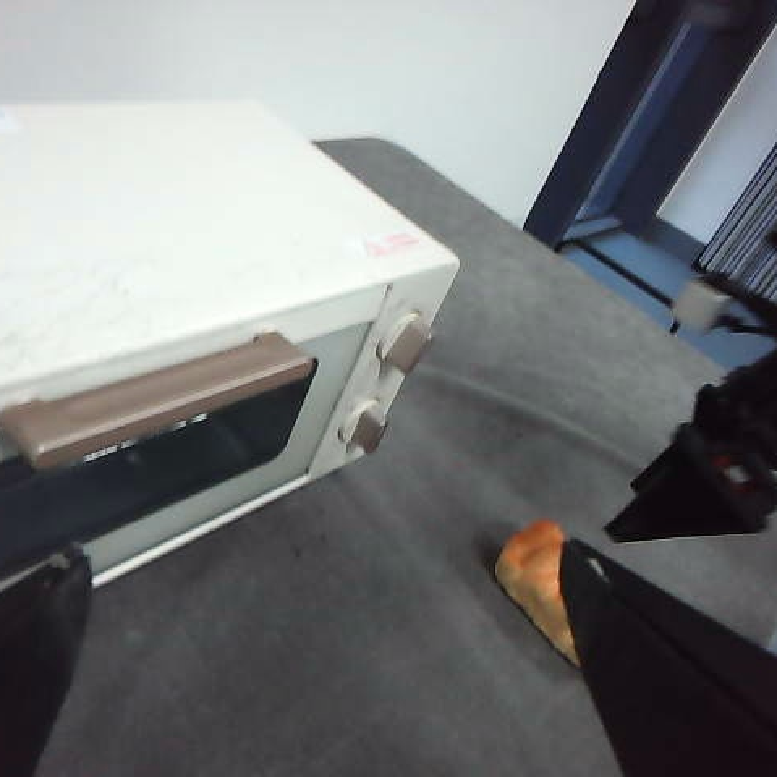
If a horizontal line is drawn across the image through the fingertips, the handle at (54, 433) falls above it.
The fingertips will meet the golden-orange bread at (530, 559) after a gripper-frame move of 0.141 m right, 0.221 m down and 0.337 m forward.
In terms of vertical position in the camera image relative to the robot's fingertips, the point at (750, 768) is further down.
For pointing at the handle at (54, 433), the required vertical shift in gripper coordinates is down.
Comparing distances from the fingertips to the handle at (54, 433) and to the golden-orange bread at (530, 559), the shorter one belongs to the handle.
